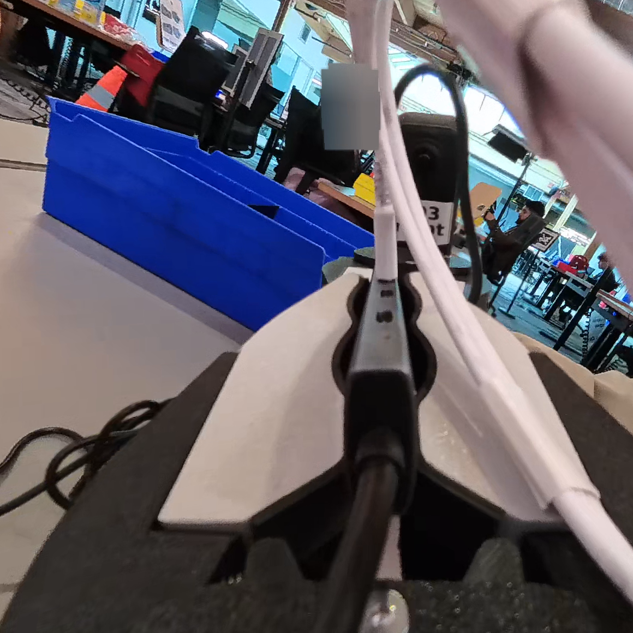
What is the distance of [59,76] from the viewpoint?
496.7 cm

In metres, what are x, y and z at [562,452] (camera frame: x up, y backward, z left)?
(-0.022, -0.066, -0.041)

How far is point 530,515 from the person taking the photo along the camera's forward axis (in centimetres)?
5.9

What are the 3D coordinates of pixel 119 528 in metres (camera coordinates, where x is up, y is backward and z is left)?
(-0.030, -0.068, 0.026)

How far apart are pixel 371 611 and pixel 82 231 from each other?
476 millimetres

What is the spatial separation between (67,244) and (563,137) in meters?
0.45

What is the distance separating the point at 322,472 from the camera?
0.230ft

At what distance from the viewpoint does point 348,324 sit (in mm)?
103

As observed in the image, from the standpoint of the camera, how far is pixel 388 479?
61 mm

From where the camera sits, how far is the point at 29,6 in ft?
8.02

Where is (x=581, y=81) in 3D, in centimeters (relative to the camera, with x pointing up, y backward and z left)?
(2.2, -3.8, -2.5)

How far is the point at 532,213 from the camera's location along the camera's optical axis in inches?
138.40

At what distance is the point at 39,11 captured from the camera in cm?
250.9

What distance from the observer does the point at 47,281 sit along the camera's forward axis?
1.174 ft
